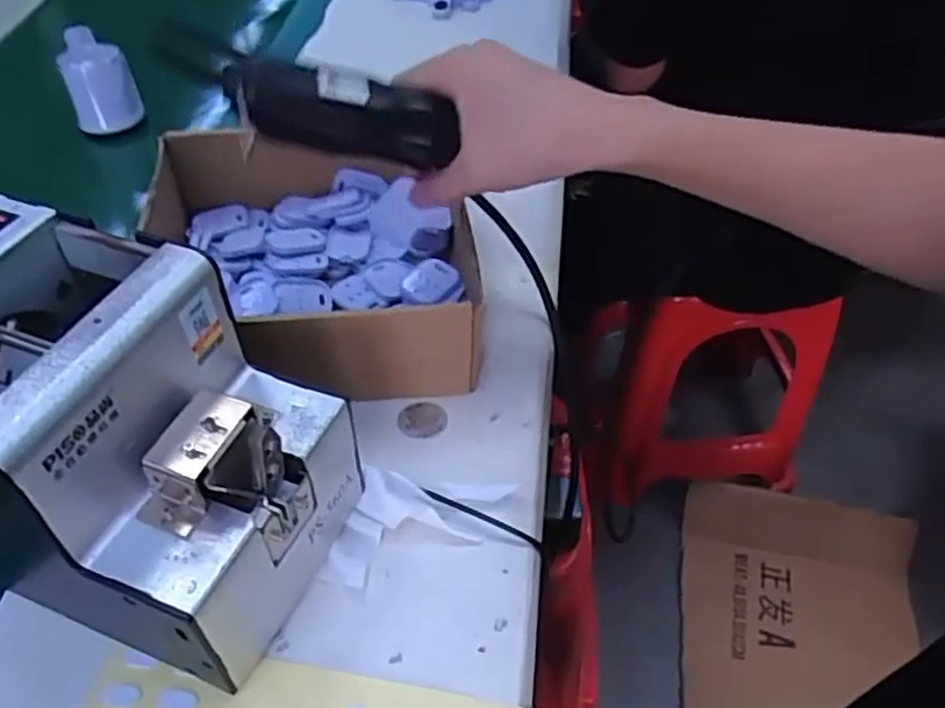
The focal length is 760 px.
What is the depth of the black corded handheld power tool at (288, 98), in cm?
39.3
